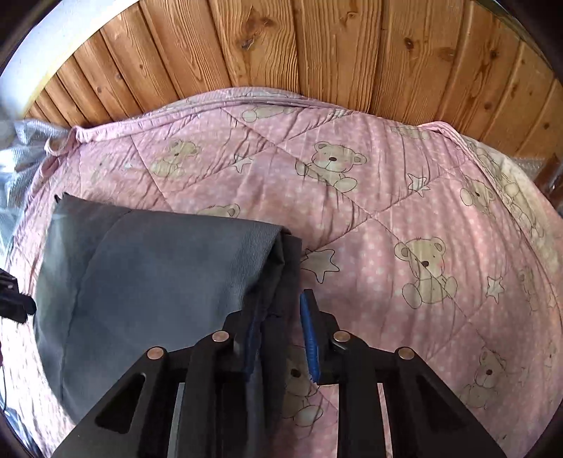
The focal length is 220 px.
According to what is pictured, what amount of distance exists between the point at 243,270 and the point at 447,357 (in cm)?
16.1

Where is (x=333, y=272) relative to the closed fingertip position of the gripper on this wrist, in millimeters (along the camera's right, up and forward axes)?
(38, 14, 18)

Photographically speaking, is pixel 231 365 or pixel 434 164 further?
pixel 434 164

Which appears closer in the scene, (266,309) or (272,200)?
(266,309)

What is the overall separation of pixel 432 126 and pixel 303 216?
0.21 metres

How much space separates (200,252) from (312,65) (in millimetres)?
225

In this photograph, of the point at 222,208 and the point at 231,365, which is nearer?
the point at 231,365

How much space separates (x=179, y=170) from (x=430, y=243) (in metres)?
0.25

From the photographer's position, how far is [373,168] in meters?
0.18

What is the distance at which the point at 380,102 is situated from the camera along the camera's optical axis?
198 millimetres

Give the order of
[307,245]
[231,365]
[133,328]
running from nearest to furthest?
[231,365], [133,328], [307,245]

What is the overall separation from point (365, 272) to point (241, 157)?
0.506 feet

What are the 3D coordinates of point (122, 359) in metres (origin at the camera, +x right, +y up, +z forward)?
(-0.105, -0.080, 0.101)

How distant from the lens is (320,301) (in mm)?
140

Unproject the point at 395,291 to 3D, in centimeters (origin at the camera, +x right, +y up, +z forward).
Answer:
(8.4, -3.7, 13.5)

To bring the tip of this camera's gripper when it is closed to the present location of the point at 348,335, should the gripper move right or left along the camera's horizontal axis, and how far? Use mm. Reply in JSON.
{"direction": "right", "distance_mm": 27}

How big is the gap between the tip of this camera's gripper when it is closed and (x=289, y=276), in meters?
0.02

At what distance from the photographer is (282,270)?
5.20 inches

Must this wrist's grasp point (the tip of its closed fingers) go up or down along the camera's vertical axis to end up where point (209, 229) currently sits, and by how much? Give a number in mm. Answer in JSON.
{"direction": "up", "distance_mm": 43}

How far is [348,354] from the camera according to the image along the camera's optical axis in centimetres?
6.8

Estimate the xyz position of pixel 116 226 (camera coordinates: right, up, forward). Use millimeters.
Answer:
(-129, 11, 138)

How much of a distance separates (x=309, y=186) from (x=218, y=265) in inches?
4.14

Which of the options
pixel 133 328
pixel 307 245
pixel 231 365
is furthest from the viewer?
pixel 307 245

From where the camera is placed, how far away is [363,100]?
8.05 inches

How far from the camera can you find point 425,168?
17.6cm

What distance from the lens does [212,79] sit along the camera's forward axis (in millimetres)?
215

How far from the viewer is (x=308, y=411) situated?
0.11 m
